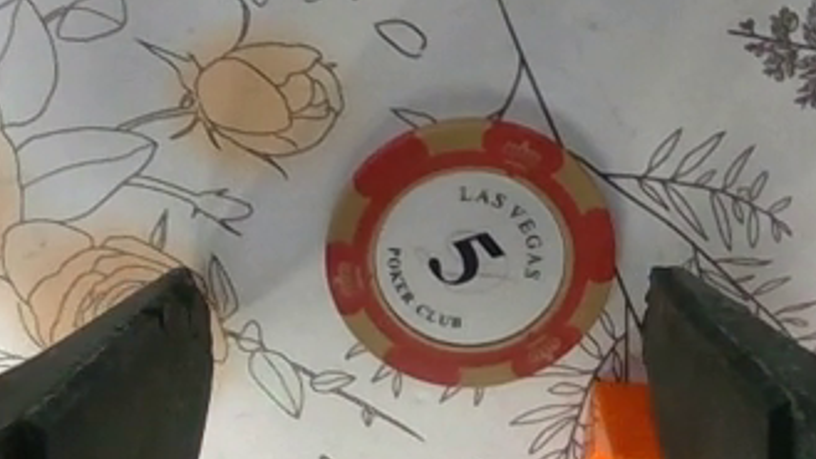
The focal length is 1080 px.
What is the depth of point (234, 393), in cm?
15.8
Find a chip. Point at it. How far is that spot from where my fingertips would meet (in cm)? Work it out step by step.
Where the fingertips would meet: at (426, 293), depth ≈ 14.9 cm
Chip: at (470, 234), depth ≈ 15.0 cm
Forward = object depth − fingertip depth = 15.0 − 14.9 = 0.1 cm
Right of the fingertips ≈ 0.6 cm
Down from the fingertips ≈ -0.8 cm
Total distance = √(forward² + right² + down²) = √(0.1² + 0.6² + (-0.8)²) = 1.0 cm
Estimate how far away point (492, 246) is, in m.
0.15
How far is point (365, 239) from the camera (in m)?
0.15
